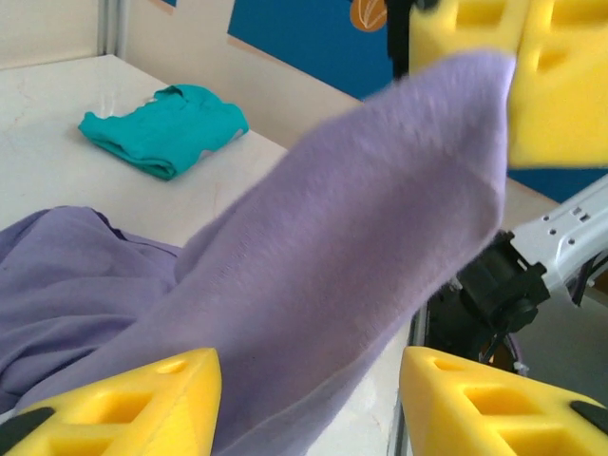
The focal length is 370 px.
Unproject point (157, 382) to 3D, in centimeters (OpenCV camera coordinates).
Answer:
(-2.9, 3.1, 7.3)

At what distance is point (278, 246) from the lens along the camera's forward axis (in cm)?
9.0

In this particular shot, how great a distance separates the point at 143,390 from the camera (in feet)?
0.235

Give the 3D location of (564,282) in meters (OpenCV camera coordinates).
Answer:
(0.263, 0.056, 0.373)

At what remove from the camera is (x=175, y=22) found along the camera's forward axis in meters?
0.705

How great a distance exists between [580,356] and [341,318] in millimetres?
631

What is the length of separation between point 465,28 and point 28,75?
27.75 inches

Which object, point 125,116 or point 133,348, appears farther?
point 125,116

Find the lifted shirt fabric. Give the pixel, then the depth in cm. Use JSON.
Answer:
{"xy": [361, 218], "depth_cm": 8.7}

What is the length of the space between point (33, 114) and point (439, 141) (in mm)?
608

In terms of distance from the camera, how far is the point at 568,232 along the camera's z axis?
1.188 ft

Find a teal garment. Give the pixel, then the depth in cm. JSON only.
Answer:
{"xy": [161, 119], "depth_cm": 55.3}

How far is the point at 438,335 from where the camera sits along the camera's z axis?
45.7 cm

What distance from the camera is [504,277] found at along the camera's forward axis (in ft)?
1.234

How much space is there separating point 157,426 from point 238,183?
1.703 ft

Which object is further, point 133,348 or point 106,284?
point 106,284

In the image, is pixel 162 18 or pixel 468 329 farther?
pixel 162 18

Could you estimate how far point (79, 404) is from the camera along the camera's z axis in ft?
0.215

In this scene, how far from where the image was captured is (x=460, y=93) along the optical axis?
0.241 ft
